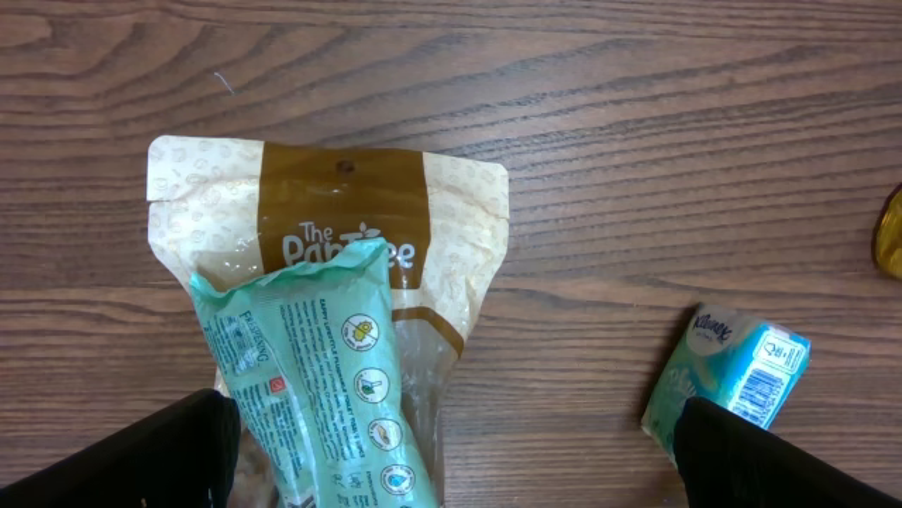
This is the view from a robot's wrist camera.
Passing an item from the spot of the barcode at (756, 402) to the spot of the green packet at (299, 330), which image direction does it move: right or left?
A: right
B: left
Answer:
B: left
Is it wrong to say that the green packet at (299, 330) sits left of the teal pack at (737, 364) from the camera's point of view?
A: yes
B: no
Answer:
B: no
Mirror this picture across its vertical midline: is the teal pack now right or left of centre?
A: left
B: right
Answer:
A: left
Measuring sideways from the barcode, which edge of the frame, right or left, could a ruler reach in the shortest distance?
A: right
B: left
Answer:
A: right
